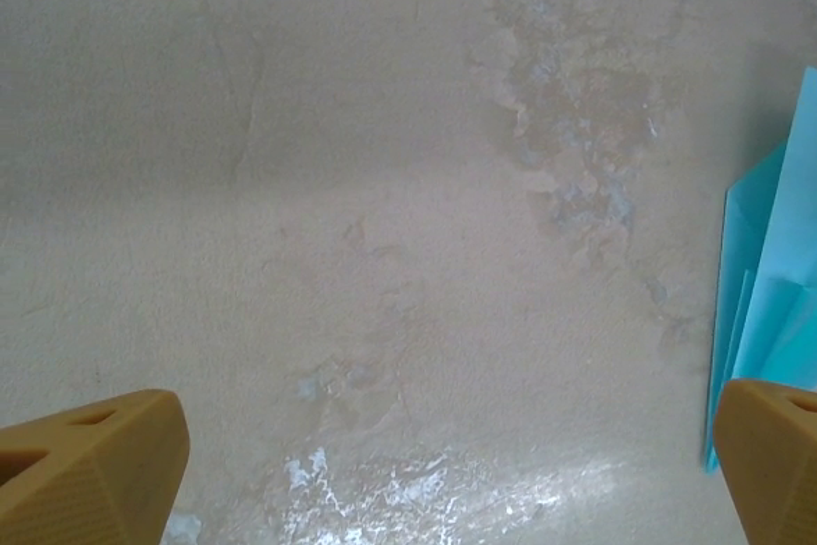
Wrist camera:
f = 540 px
- tool tip to the light-blue paper plane at pixel (805, 251) along axis (centimetres): 16.7
- the light-blue paper plane at pixel (805, 251) left/right of gripper: right
